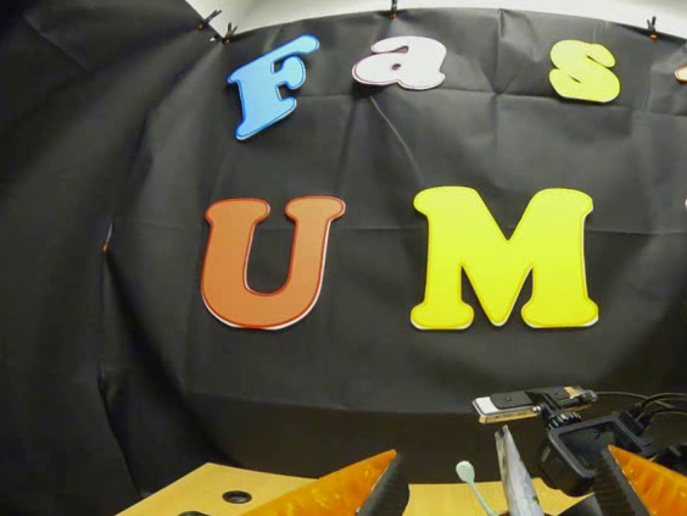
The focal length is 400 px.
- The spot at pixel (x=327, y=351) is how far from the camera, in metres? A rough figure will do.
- Roughly 0.65m.
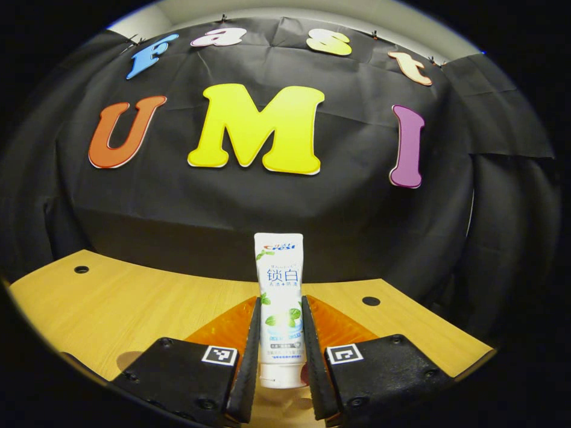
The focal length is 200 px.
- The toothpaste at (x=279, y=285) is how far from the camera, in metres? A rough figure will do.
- Roughly 0.12m.
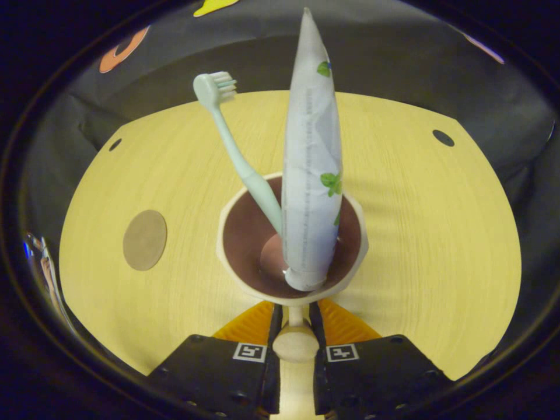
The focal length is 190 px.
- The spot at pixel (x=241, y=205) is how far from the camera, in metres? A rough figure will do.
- Roughly 0.11m.
